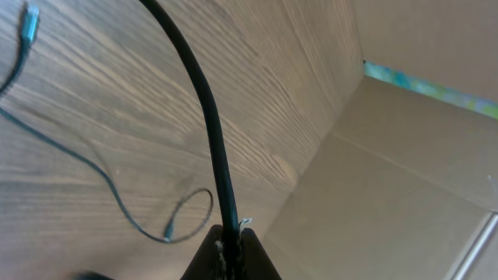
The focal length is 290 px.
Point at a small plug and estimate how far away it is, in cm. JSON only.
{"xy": [29, 28], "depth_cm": 24.3}
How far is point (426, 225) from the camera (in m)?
0.70
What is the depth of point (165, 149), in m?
0.42
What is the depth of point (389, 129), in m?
0.81
